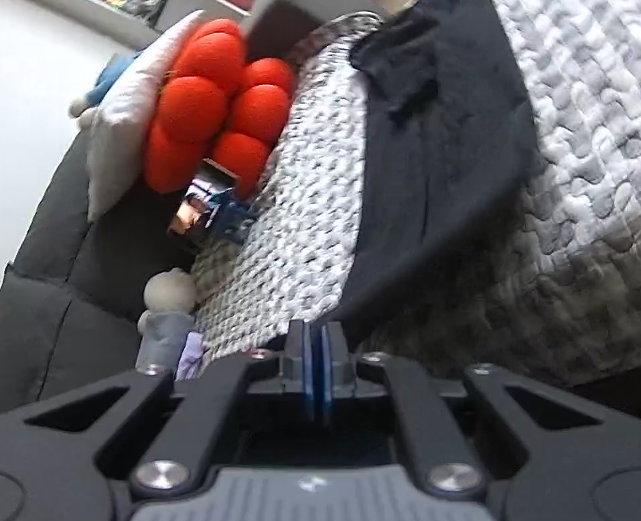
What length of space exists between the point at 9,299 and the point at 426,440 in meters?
1.199

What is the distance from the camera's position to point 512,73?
389 mm

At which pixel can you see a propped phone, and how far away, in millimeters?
[205, 215], 864 millimeters

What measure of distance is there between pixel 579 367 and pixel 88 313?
100.4cm

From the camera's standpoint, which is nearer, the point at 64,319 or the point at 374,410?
the point at 374,410

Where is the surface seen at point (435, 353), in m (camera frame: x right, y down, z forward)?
(0.089, 0.073, 0.377)

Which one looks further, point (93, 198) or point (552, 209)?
point (93, 198)

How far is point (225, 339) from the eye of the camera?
0.800m

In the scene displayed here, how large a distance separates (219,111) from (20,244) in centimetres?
73.5

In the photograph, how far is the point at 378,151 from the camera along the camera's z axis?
1.814 ft

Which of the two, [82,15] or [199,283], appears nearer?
[199,283]

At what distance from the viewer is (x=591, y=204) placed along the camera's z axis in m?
0.287

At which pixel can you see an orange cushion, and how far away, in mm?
(210,110), 852 mm

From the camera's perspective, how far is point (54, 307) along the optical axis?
1.014 metres

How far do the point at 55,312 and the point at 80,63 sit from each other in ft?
3.017

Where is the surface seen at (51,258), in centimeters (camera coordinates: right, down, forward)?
(-64.9, 0.8, 108.2)

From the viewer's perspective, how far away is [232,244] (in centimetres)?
90.4

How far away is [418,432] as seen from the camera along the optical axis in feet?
0.220

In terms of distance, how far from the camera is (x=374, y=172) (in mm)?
543
